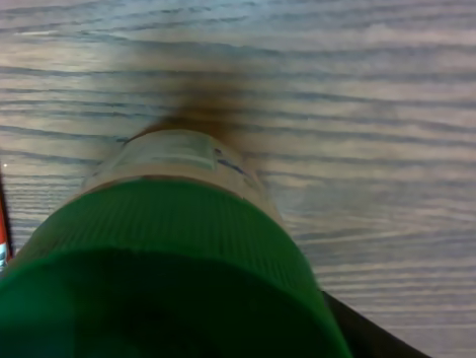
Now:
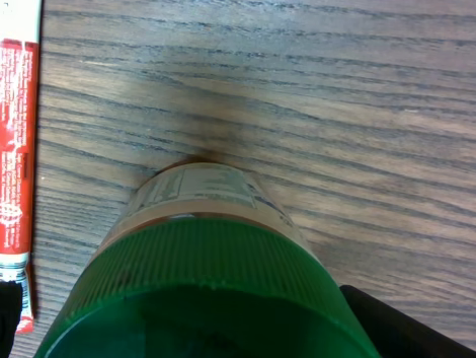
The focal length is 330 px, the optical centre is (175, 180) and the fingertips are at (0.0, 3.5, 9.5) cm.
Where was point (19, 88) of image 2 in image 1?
out of view
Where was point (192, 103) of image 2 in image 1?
[142, 59]
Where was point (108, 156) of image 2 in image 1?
[66, 131]
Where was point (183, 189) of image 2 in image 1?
[141, 154]
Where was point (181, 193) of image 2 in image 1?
[137, 158]
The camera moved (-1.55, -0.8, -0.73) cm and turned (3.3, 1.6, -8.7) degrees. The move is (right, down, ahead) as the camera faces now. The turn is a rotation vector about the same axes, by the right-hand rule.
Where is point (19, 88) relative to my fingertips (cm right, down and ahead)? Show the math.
Match in image 1: out of view, so can't triangulate
Estimated depth ≈ 12.0 cm
Right of the camera = (x - centre x) · depth / focal length = (19 - 175) · 12.0 / 330 = -5.7 cm
Down from the camera = (y - centre y) · depth / focal length = (88 - 180) · 12.0 / 330 = -3.3 cm
Offset = (right, down, depth) - fingertips = (-5.7, -3.3, 12.0) - (0.0, 3.5, 9.5) = (-5.7, -6.8, 2.5) cm
Would the fingertips close on that exact spot? no
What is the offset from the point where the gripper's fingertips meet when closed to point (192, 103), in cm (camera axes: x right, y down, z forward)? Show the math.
Match in image 1: (142, 59)
Lens distortion: small
With the camera's turn undone = (142, 59) rotated by (-3.3, -1.6, 8.7) degrees = (150, 76)
Shift in x = 150 - 192 = -42 px
Pixels from centre = 150 - 175 = -25 px
Depth = (focal length · move right - pixels from centre · move ahead) / shift = (330 · (-1.55) - (-25) · (-0.73)) / (-42) = (-511.5 - 18.25) / (-42) = -529.75 / (-42) = 12.6 cm
Right of the camera = (x - centre x) · depth / focal length = (192 - 175) · 12.6 / 330 = 0.6 cm
Down from the camera = (y - centre y) · depth / focal length = (103 - 180) · 12.6 / 330 = -2.9 cm
Offset = (right, down, depth) - fingertips = (0.6, -2.9, 12.6) - (0.0, 3.5, 9.5) = (0.6, -6.4, 3.1) cm
Would the fingertips close on that exact spot? no
